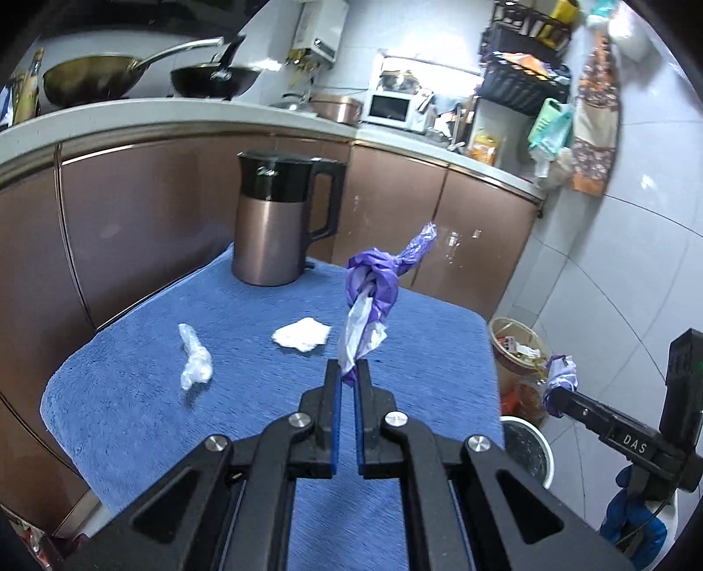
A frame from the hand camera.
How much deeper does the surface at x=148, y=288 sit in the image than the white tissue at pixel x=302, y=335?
0.070 metres

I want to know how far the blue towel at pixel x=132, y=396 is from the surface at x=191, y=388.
0.084 metres

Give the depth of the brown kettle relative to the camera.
0.449 metres

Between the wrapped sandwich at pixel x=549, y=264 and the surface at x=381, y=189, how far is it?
This image doesn't seem to have a wrapped sandwich in it.

